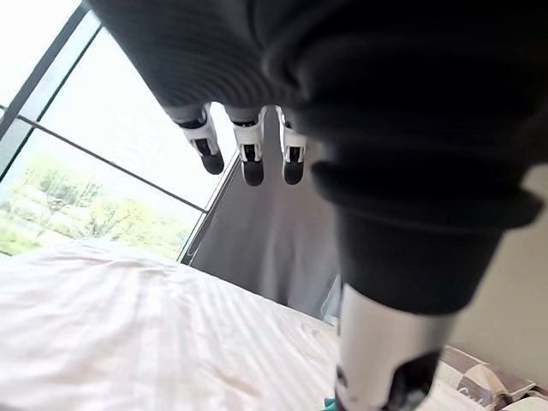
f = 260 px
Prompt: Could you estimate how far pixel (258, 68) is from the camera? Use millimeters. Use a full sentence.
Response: The depth of pixel (258, 68) is 64 mm.

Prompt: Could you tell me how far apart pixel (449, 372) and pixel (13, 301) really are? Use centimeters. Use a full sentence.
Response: Measured in 3D, the distance from pixel (449, 372) to pixel (13, 301) is 148.3 cm.

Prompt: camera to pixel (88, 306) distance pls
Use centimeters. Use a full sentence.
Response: Measured from the camera, pixel (88, 306) is 39.6 cm away.

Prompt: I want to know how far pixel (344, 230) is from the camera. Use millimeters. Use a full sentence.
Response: From the viewpoint of this photo, pixel (344, 230) is 63 mm away.

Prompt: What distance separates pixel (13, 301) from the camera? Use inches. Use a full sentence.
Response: Pixel (13, 301) lies at roughly 12.6 in from the camera.

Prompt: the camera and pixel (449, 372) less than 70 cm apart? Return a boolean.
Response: false

